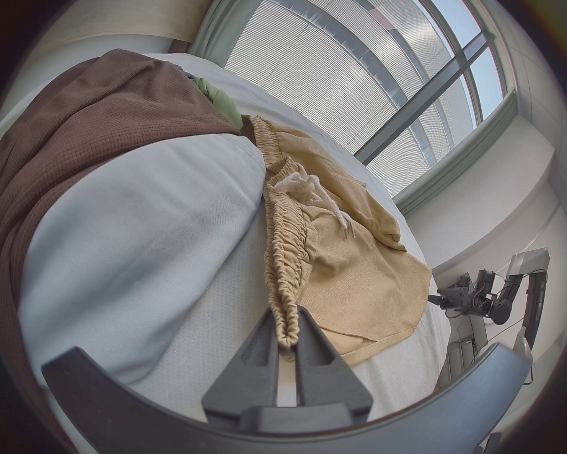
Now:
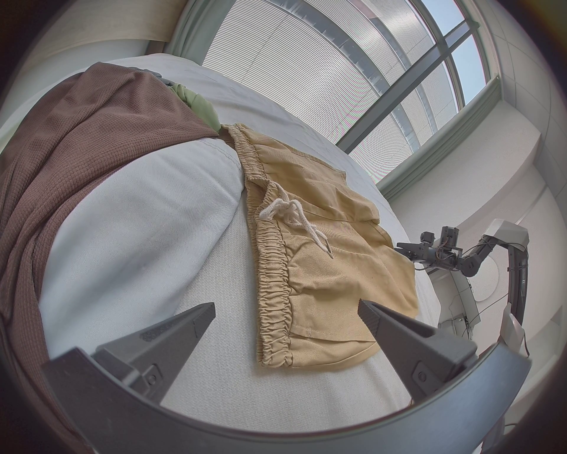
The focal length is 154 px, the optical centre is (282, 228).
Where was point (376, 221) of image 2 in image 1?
[396, 237]
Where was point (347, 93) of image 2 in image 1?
[365, 105]
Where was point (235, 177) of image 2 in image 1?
[256, 178]
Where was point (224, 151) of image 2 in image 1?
[246, 148]
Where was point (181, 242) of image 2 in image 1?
[187, 253]
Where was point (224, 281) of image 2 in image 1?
[236, 303]
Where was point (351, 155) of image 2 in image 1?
[368, 168]
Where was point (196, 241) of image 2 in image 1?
[206, 253]
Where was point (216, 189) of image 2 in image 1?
[233, 191]
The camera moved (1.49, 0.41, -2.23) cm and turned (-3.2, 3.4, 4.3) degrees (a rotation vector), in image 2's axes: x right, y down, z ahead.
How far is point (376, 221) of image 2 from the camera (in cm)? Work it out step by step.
In image 1: (396, 237)
Lens distortion: too large to triangulate
Estimated depth ≈ 35.8 cm
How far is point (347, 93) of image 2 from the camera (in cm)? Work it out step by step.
In image 1: (365, 105)
Lens distortion: too large to triangulate
Estimated depth ≈ 93.7 cm
